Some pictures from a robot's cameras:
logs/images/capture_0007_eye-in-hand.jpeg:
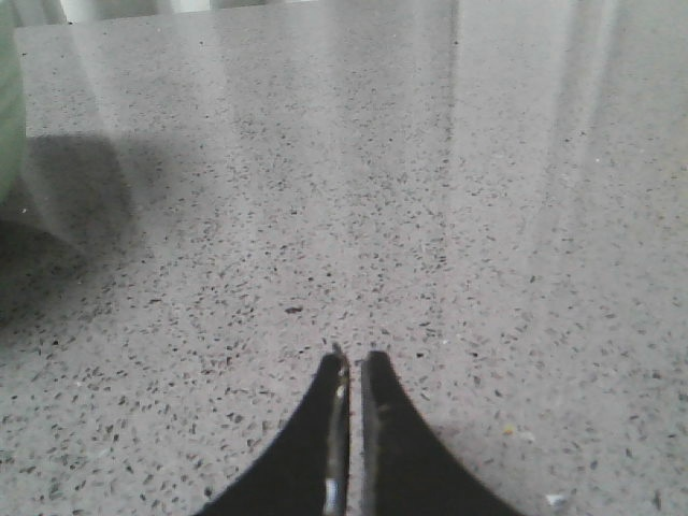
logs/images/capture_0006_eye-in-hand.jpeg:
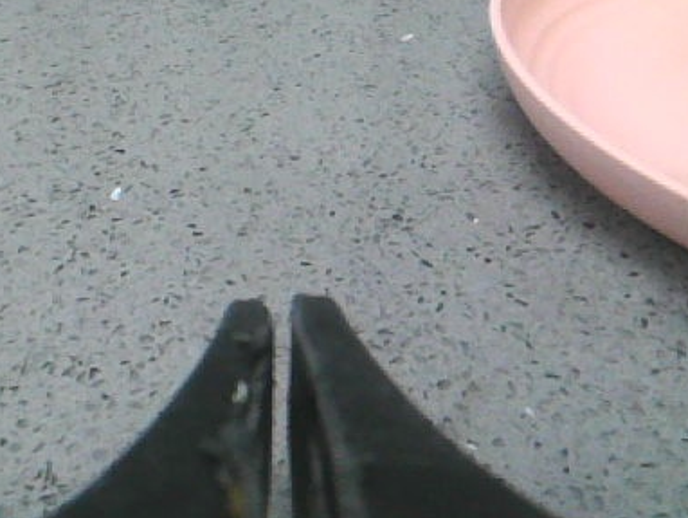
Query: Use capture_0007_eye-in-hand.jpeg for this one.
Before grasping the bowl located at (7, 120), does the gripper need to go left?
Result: Yes.
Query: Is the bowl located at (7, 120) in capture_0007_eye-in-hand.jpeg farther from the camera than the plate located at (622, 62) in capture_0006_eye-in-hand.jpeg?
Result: No.
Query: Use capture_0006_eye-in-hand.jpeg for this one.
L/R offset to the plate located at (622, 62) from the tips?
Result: Right: 4.3 inches.
